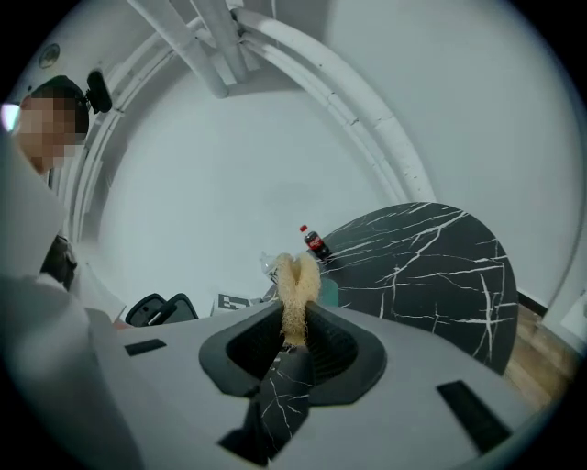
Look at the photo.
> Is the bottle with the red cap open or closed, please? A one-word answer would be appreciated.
Closed
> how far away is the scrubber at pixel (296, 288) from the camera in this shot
11.0 cm
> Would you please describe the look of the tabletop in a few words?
Black with white marble-like veins
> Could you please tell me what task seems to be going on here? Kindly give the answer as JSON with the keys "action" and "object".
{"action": "holding in the gripper", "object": "tan, rough-textured item"}
